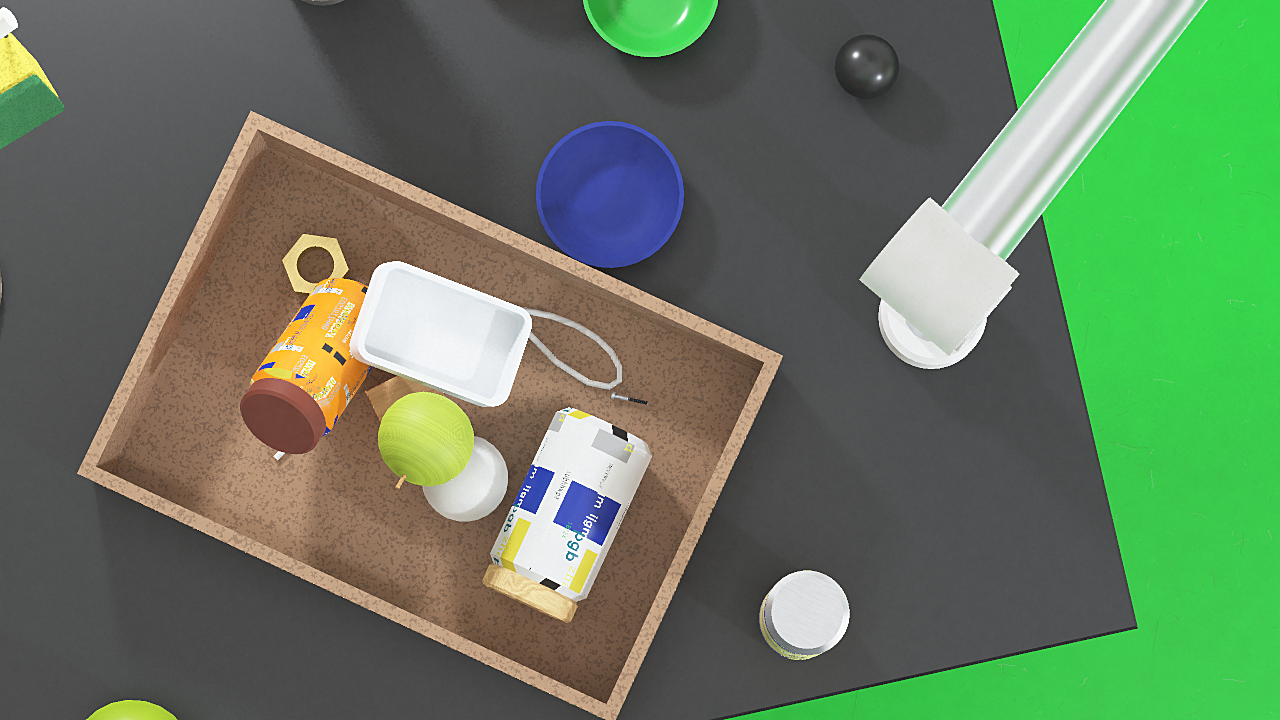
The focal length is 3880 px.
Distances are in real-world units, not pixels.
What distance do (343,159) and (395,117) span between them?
90 mm

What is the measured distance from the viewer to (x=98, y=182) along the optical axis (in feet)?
8.483

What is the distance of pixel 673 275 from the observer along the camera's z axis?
2580mm

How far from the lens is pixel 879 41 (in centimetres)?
256.1

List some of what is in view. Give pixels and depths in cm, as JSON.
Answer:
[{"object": "tray", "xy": [440, 334], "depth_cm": 251.3}]

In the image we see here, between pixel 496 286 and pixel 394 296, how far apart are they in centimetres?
9.7

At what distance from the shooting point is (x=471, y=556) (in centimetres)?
255.8

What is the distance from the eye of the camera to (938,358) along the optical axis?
2.540 metres

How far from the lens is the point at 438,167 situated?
258.7 centimetres

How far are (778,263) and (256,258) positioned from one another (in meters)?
0.347

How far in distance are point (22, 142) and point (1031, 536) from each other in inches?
28.38

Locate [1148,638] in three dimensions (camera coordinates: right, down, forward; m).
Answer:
(0.436, 0.239, 3.324)

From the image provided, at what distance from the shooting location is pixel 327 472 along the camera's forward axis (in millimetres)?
2564

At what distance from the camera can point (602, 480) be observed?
2497 mm

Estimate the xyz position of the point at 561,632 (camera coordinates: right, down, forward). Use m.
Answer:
(-0.052, 0.179, 2.554)
